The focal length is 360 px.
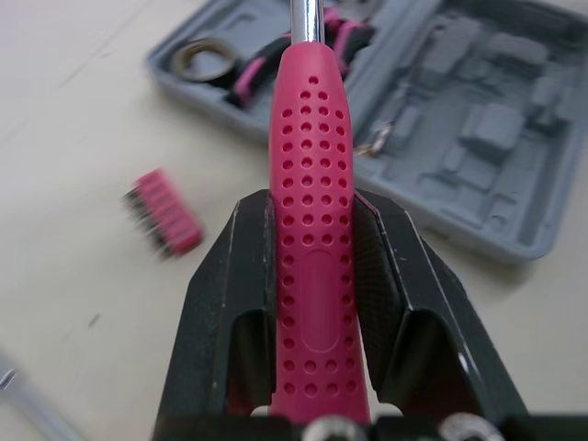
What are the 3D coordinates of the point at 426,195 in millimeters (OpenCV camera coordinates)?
(68, -12, 187)

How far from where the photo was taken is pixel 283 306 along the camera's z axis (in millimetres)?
81

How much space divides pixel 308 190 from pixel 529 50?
0.786 feet

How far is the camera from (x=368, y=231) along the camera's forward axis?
75 millimetres

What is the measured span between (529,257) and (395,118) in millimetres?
103

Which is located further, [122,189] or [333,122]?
[122,189]

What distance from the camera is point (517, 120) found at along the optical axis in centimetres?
20.9

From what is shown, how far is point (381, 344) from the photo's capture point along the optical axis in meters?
0.064

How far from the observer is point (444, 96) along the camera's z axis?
8.68 inches

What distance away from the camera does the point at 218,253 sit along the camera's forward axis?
68 millimetres

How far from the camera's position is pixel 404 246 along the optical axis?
6.6 cm

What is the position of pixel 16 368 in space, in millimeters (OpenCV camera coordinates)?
(-127, 69, 161)

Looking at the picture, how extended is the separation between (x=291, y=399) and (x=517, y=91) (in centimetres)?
23.2

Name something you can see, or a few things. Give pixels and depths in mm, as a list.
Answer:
- pink bit holder [164,210]: 198 mm

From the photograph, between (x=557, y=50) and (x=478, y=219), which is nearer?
(x=478, y=219)

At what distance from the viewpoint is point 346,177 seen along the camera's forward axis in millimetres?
89

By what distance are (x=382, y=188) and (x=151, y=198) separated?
0.416 ft
